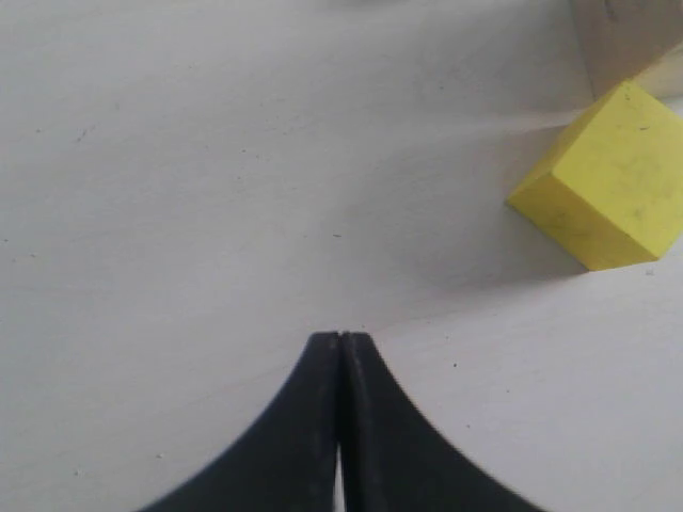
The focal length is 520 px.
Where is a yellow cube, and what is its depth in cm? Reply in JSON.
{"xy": [605, 191], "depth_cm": 23.4}
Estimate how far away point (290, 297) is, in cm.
28.2
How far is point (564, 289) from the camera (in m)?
0.288
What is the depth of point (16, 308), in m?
0.278
